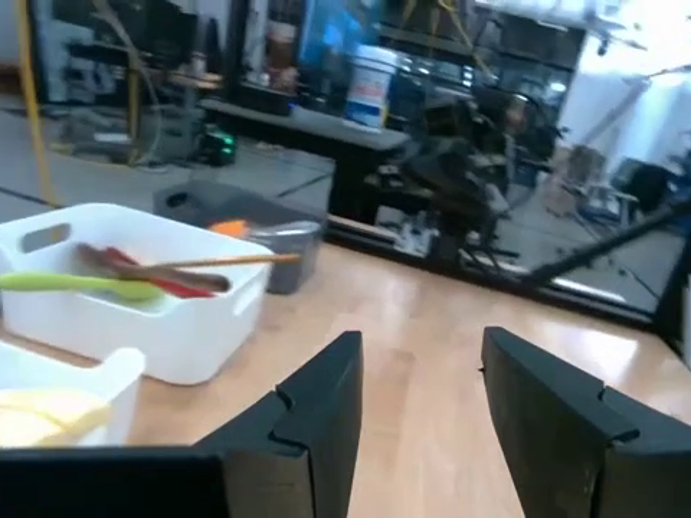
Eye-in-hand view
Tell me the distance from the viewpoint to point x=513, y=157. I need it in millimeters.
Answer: Close to 571 mm.
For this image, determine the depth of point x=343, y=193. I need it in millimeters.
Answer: 1132 mm, roughly.
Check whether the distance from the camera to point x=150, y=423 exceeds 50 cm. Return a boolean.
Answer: false
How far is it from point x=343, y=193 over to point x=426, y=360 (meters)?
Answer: approx 0.725 m
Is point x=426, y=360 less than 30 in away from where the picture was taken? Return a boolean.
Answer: true
